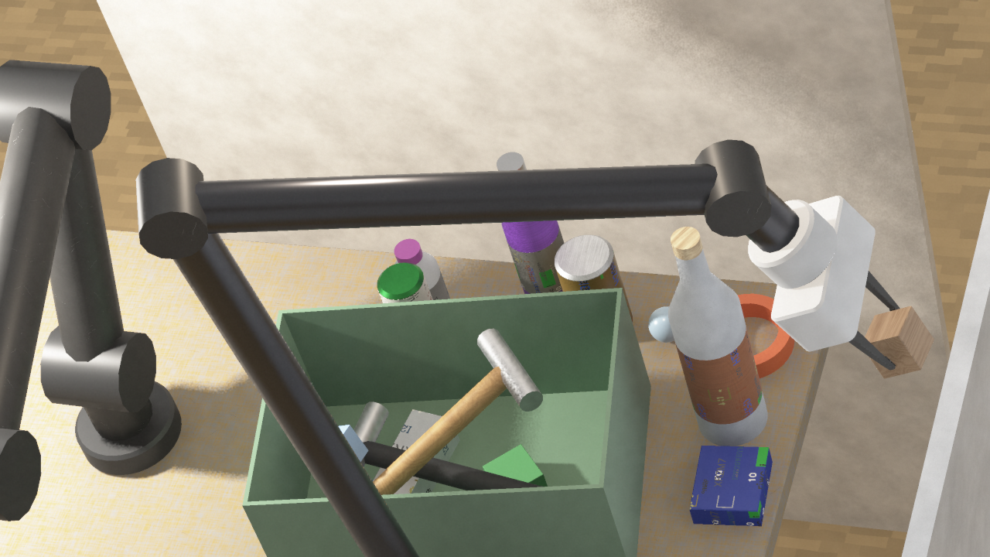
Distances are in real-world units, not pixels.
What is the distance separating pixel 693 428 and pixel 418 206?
2.546 ft

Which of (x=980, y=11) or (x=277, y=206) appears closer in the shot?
(x=277, y=206)

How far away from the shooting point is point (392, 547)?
2.898 metres

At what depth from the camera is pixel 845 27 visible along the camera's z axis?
3.452 metres

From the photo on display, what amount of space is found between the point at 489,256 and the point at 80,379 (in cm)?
83.6

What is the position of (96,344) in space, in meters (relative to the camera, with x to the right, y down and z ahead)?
(-0.435, 0.072, 3.282)

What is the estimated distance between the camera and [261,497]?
10.335 ft

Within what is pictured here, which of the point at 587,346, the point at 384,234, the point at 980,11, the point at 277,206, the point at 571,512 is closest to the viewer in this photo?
the point at 277,206

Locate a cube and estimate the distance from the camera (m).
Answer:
(900,340), 2.756 m

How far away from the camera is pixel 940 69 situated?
477.3cm

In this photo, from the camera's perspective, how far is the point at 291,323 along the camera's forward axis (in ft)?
10.749

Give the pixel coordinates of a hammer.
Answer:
(465, 410)

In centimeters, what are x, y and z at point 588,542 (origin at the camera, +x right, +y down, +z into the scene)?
(9.6, 27.1, 309.3)

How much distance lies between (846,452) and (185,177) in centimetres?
176.9

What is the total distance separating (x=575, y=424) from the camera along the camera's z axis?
10.798 ft

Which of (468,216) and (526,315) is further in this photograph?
(526,315)

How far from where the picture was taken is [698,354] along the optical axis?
10.216 ft

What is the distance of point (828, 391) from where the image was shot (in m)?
4.011

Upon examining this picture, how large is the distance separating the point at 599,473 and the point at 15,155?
706 millimetres
